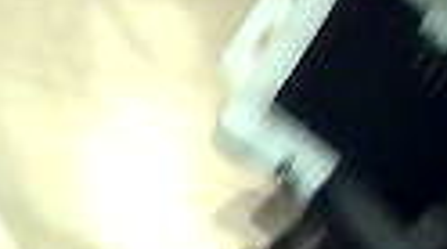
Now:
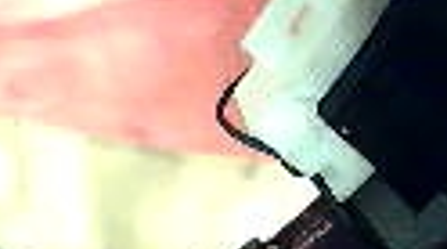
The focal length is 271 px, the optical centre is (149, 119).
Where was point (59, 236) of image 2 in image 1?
out of view
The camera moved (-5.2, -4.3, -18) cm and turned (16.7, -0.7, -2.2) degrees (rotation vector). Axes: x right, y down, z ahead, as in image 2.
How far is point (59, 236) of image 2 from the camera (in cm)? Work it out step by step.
Same point in image 1: out of view, so can't triangulate
Depth by eye ≈ 35.0 cm
